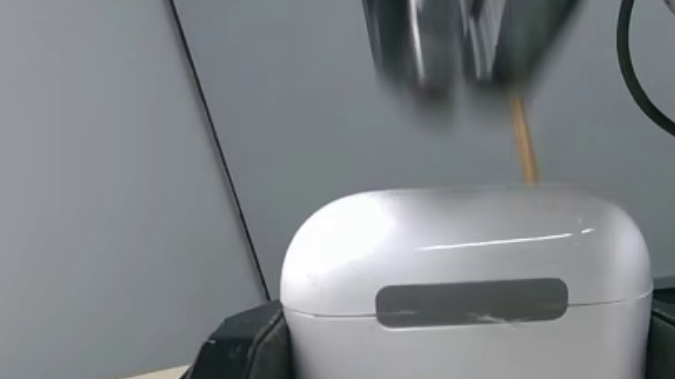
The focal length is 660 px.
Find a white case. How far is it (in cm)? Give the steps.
Pixel: (469, 323)
Edge pixels: (292, 341), (646, 330)
Span in the image = √((646 - 292)² + (341 - 330)²) = 354 px
True span ≈ 4.7 cm
Distance from the camera = focal length × true span / span in the image = 660 × 4.7 / 354 = 8.8 cm
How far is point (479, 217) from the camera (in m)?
0.086
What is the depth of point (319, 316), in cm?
8.6
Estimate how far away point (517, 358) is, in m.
0.087
